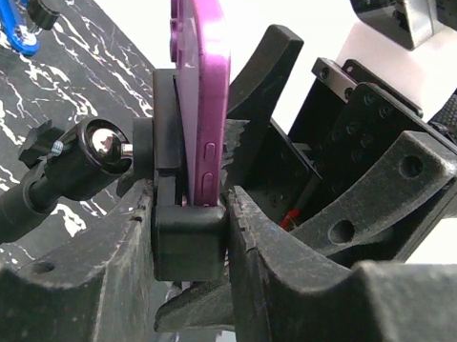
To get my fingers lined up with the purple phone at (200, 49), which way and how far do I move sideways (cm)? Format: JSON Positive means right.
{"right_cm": 0.3}
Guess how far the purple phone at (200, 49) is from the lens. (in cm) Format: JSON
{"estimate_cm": 9.8}
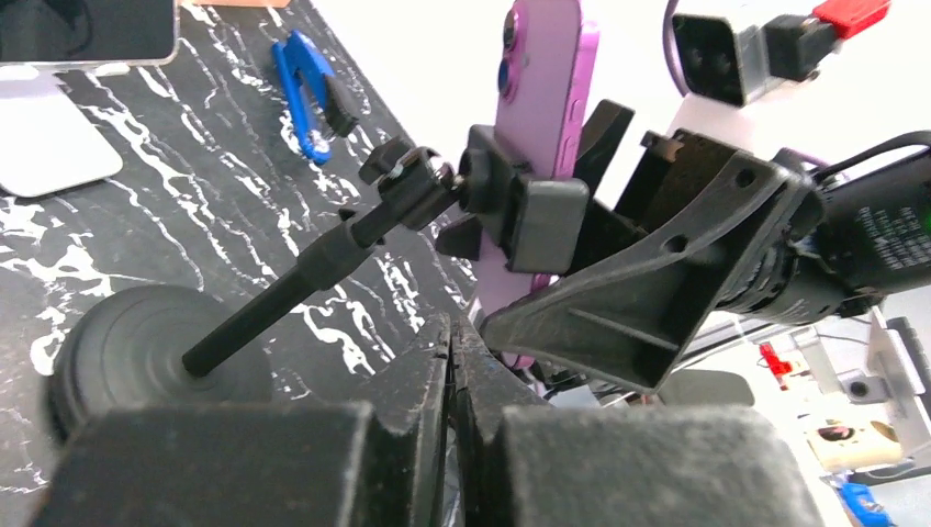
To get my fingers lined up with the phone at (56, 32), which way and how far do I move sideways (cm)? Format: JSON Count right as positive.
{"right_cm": -19.5}
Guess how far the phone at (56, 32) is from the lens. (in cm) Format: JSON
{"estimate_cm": 23.1}
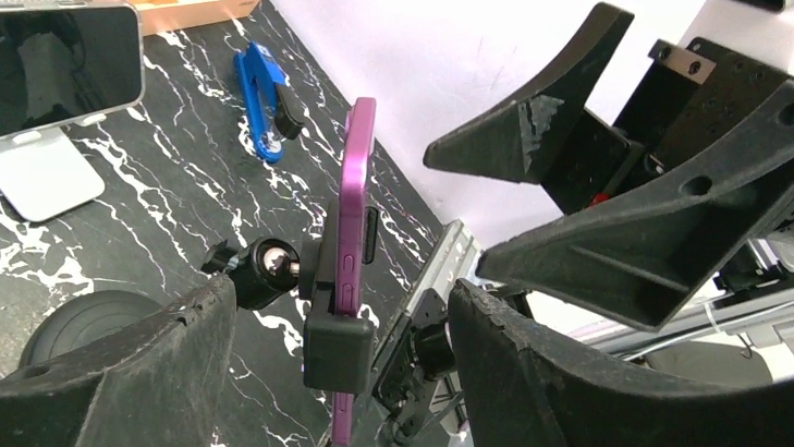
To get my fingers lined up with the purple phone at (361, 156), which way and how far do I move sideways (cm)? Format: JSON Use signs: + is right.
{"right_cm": 0.6}
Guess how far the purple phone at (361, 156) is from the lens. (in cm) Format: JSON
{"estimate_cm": 14.0}
